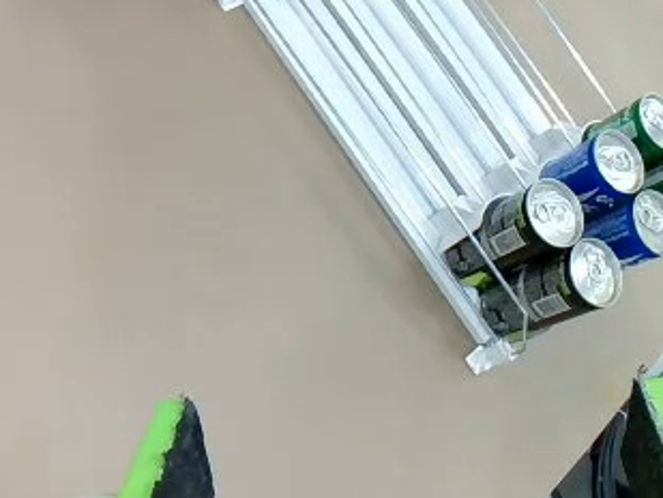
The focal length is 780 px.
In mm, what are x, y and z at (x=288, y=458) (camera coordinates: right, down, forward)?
(-31, 147, 535)

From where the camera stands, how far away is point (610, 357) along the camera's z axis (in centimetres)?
68.9

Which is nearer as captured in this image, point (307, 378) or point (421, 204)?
point (307, 378)

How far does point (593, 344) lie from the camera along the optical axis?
2.243 ft

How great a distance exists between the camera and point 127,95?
1.828ft

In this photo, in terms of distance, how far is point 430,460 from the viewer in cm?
58.0

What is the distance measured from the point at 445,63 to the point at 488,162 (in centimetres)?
10.0

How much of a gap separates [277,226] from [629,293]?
364mm

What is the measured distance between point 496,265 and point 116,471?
30.9 centimetres

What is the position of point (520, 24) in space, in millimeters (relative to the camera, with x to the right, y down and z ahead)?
(194, -229, 762)

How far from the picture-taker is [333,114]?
620mm

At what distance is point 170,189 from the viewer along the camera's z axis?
0.553m

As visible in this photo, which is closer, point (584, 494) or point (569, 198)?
point (569, 198)

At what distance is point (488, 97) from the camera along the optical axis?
27.58 inches

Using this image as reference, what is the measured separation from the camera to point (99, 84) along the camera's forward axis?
549mm

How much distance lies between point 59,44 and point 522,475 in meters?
0.499

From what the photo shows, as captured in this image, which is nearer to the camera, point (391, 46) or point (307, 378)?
point (307, 378)

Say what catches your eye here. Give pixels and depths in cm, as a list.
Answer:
- rack (389, 37): 67.0 cm
